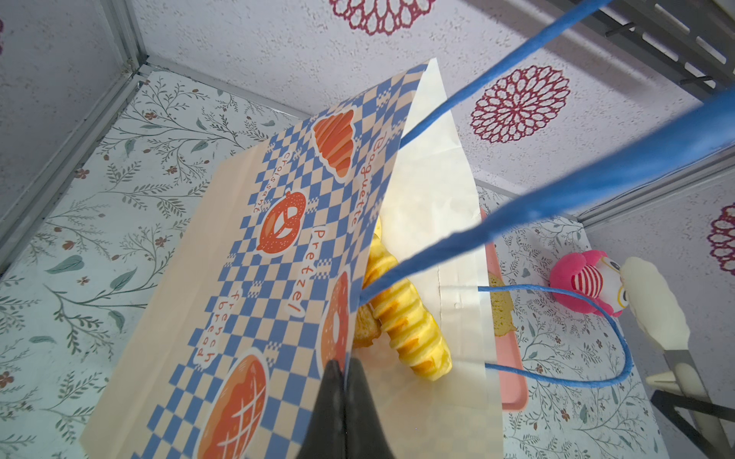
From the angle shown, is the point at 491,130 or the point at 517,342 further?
the point at 491,130

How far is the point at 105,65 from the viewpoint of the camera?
0.456 m

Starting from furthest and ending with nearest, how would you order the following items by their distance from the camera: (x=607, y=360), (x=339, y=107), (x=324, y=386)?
(x=607, y=360) > (x=339, y=107) > (x=324, y=386)

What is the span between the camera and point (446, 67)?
1.577 feet

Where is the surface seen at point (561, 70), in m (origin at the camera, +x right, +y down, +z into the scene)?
(0.387, -0.265, 0.464)

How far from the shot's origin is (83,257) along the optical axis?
32.2 cm

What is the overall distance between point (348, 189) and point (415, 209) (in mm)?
133

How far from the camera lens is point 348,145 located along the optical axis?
16.3 centimetres

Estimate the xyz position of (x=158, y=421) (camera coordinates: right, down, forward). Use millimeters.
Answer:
(-113, 109, 155)

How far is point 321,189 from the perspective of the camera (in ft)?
0.548

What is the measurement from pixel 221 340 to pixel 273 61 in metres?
0.500

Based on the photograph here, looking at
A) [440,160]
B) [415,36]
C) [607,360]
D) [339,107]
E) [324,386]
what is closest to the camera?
[324,386]

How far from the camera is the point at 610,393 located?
0.525 meters

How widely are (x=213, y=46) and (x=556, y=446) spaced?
2.950 ft

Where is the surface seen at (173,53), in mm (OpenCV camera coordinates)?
(-335, -316, 498)

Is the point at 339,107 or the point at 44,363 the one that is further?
the point at 44,363

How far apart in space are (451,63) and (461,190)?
33.9 centimetres

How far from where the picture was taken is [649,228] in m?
0.665

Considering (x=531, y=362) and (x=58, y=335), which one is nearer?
(x=58, y=335)

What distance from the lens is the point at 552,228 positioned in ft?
2.257

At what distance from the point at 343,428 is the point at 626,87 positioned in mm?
723

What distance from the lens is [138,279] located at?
13.10 inches

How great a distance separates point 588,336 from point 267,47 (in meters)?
0.877
